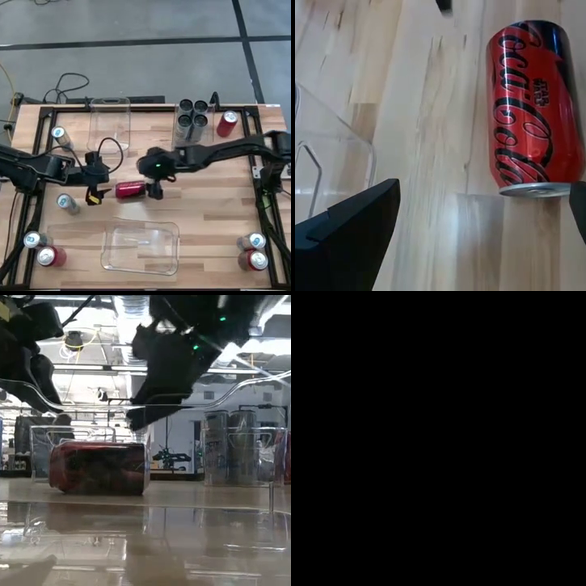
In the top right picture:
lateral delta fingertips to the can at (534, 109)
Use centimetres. It comes to 3.5 centimetres right.
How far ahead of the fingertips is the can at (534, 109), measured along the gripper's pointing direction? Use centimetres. 6.6 centimetres ahead.
